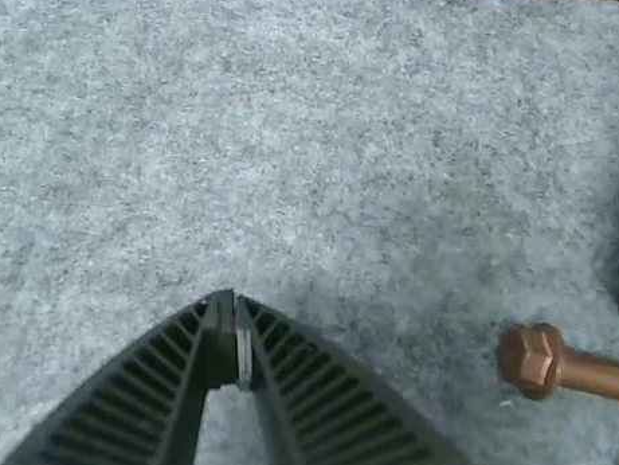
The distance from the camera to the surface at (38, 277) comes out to 16.7 cm.
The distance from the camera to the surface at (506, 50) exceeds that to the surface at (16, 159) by 4.1 cm.
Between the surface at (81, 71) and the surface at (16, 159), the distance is 3.7 cm.
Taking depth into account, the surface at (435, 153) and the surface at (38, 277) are 12.8 cm apart.
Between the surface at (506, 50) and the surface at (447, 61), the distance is 2.3 cm.
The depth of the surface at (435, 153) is 20.0 cm.
